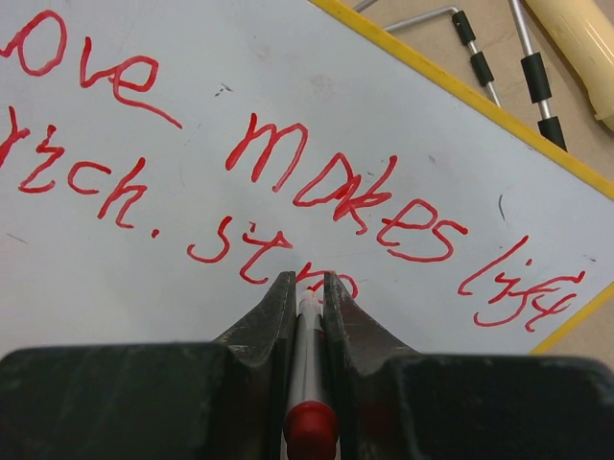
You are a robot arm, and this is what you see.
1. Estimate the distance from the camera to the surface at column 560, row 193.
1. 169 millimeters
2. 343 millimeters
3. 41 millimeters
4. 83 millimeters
1
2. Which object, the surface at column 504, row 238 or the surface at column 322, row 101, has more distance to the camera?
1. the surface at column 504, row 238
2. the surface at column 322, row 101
1
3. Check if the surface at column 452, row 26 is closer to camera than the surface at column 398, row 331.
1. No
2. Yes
1
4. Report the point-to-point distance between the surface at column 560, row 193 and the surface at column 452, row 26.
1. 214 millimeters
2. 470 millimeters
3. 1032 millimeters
1
